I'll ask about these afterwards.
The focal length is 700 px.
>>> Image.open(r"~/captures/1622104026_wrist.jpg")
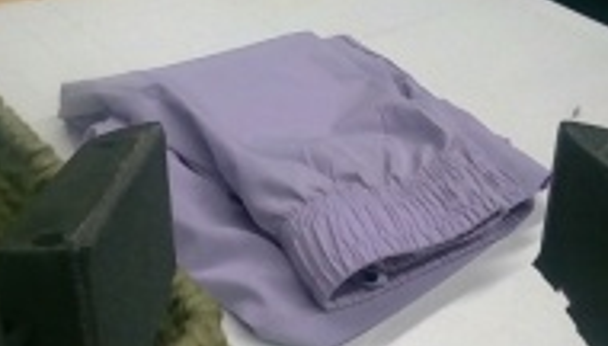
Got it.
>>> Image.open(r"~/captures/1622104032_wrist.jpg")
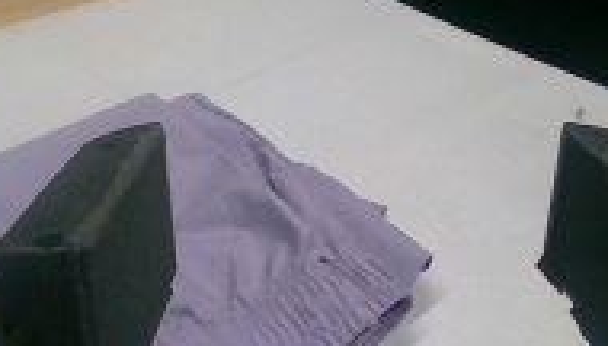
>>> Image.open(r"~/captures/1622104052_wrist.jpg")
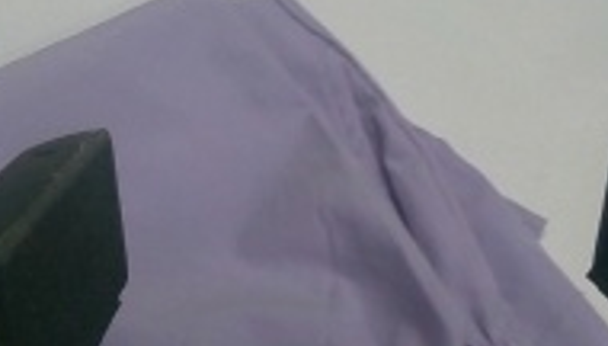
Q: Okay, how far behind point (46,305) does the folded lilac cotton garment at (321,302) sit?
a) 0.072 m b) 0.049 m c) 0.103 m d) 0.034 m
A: c)
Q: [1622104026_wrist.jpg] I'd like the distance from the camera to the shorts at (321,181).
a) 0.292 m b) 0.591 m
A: a)
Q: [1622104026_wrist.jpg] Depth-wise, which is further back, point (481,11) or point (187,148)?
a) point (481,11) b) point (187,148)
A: a)
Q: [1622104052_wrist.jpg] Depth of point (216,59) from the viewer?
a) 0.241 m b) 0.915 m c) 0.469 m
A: a)
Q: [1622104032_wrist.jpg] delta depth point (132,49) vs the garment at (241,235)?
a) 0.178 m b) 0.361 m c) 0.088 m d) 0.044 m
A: a)
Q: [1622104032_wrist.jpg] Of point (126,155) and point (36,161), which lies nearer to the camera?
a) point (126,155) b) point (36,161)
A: a)
